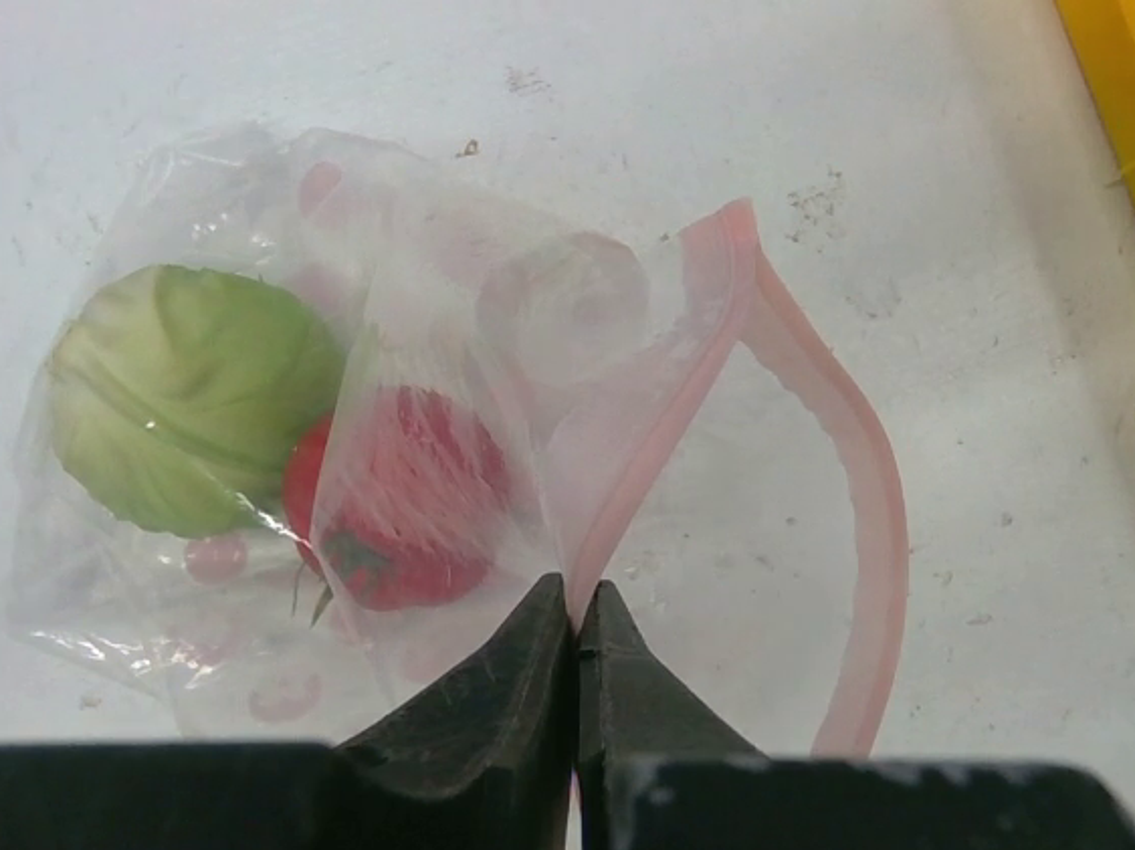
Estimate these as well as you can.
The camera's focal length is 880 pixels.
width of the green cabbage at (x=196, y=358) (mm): 79
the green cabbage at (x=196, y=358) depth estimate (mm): 282
